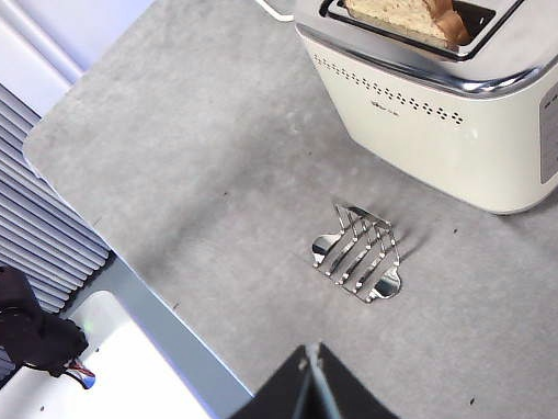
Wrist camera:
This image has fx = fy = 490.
the toaster approach depth from fingertips	27 cm
the rack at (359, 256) approach depth from fingertips	38 cm
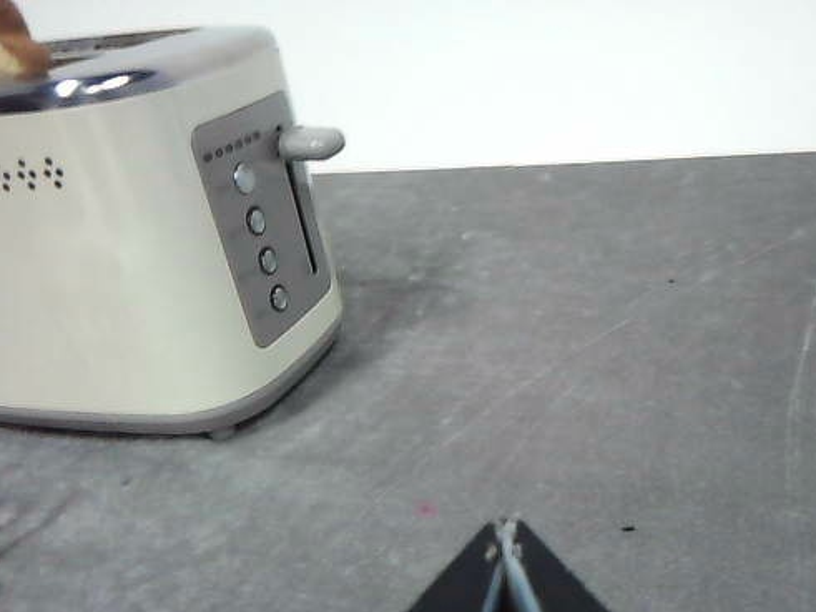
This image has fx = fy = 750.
the toaster approach depth from fingertips	23 cm
